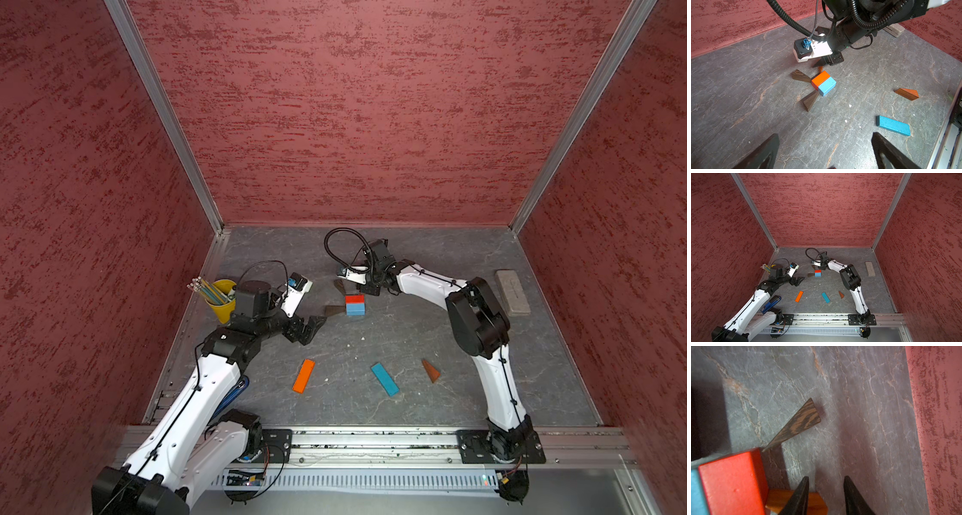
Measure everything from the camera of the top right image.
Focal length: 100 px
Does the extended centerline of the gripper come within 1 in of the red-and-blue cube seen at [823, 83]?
no
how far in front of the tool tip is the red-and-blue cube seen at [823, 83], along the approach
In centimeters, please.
The axial distance from the jaws to the red-and-blue cube seen at [823, 83] is 21.2 cm.
